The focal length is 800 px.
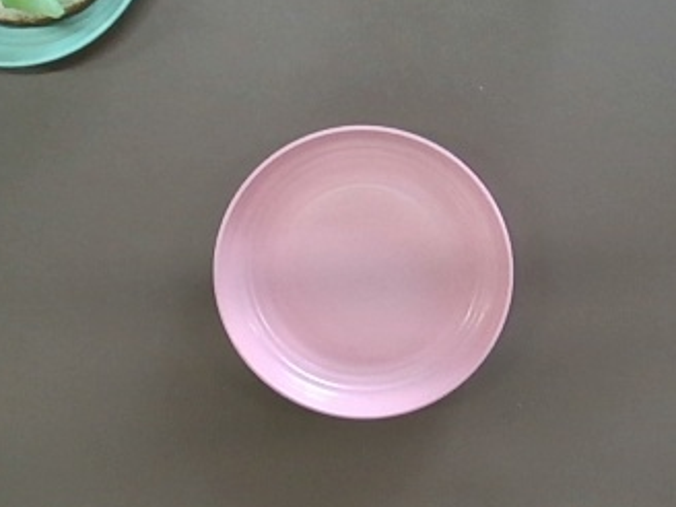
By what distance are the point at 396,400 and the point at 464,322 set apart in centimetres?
7.0

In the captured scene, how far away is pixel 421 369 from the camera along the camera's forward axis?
0.551 metres

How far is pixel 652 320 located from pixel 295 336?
0.815 feet

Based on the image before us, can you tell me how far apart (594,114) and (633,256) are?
0.333 feet

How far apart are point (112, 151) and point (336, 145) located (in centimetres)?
15.4

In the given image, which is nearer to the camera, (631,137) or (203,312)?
(631,137)

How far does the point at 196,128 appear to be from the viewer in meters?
0.543

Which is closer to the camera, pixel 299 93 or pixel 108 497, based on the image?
pixel 299 93

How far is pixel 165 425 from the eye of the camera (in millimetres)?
583

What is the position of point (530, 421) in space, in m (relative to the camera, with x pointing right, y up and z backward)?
(0.138, -0.120, -0.566)

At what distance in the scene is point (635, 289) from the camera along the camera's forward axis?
544 mm

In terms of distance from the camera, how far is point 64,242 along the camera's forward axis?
562 mm

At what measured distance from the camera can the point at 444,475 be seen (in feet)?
1.894

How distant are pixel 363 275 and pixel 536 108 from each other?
0.533ft

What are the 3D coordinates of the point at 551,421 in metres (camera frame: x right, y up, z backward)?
(0.152, -0.120, -0.565)

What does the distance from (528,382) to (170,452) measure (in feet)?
0.860

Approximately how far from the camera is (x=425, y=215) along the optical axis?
54.1 centimetres

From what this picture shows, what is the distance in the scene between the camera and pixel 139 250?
22.07 inches

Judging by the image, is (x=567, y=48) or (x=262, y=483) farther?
(x=262, y=483)

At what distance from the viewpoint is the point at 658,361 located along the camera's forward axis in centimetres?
55.2

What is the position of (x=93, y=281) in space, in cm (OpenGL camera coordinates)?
(-17.0, -1.9, -56.6)
